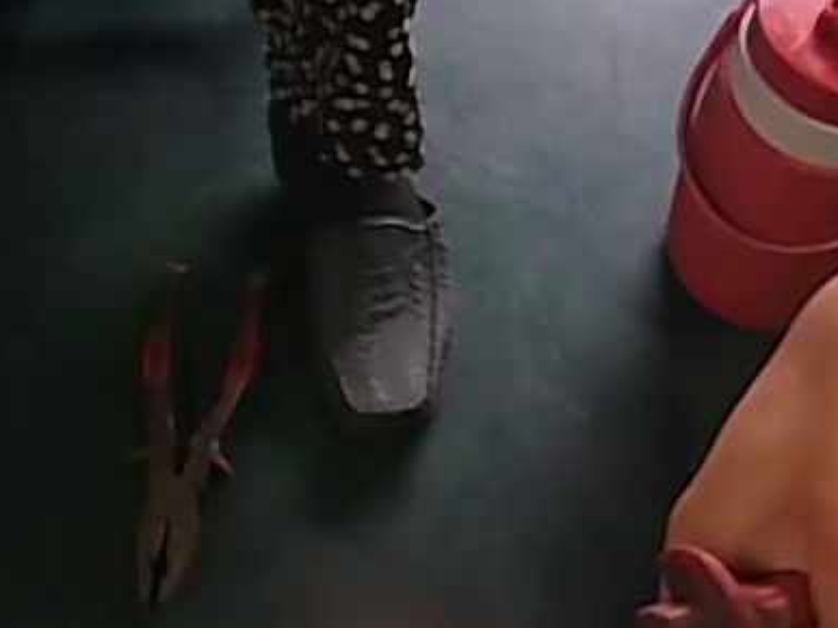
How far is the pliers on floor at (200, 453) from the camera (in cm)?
66.7
